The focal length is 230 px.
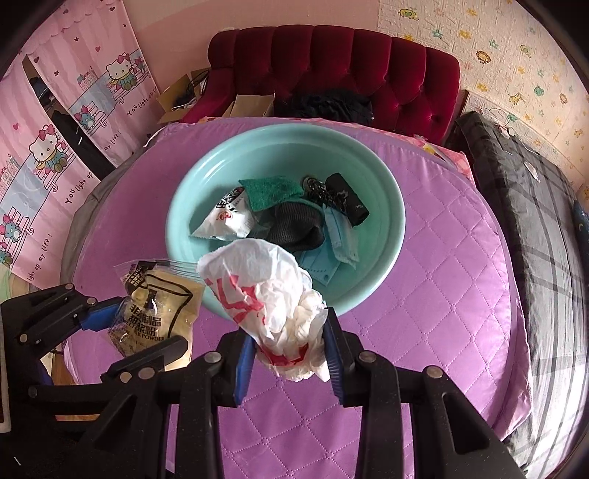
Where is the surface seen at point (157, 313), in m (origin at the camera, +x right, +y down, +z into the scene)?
(-0.078, 0.034, 0.114)

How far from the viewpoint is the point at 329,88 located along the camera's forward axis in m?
0.822

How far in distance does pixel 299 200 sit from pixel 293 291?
173 mm

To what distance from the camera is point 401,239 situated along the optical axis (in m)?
0.202

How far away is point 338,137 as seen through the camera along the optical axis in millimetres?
269

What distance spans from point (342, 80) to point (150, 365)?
1146mm

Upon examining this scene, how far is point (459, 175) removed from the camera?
33.3 centimetres

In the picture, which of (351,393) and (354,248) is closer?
(351,393)

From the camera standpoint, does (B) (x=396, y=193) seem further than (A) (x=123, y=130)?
No

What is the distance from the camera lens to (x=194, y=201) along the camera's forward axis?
270 millimetres

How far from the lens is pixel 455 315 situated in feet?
0.795

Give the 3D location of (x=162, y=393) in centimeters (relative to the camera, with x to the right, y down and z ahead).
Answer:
(-4.6, 5.0, 6.1)

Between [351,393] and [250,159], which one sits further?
[250,159]

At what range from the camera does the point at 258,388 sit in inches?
9.63

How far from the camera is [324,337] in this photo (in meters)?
0.097

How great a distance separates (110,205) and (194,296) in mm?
440

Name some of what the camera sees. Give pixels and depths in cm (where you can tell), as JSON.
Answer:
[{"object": "black pouch", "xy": [350, 199], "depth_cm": 27.3}, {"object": "white snack packet", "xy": [228, 217], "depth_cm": 23.5}, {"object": "dark plaid cover", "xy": [534, 206]}, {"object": "purple quilt", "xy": [442, 258], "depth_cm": 27.8}, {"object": "red tufted sofa", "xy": [331, 63], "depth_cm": 72.8}, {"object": "green cloth", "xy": [272, 190], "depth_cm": 25.8}]
